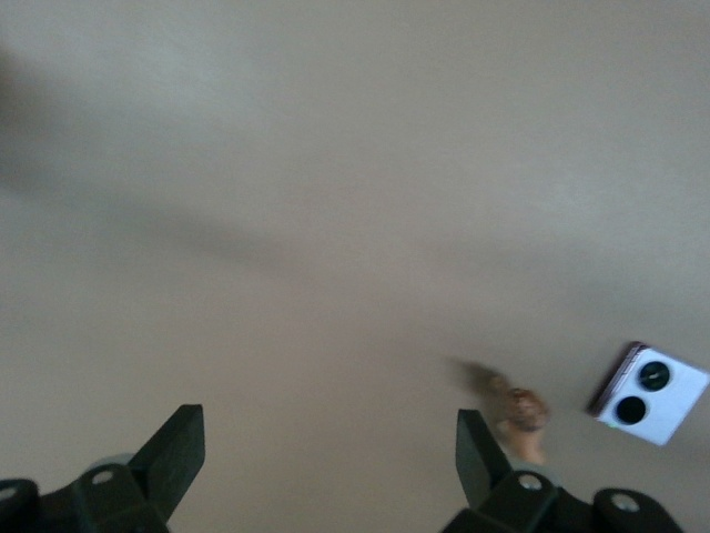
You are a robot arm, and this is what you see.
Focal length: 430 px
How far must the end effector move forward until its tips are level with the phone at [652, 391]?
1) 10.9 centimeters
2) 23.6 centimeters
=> 2
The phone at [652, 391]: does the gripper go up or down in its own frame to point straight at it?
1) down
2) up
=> 1
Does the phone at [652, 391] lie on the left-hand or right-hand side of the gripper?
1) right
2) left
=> 1
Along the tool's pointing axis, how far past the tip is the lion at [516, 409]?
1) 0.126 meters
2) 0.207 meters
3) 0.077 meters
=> 2
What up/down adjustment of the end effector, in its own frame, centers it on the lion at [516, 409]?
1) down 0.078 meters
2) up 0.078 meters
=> 1
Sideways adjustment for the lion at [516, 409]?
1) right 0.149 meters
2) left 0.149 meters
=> 1
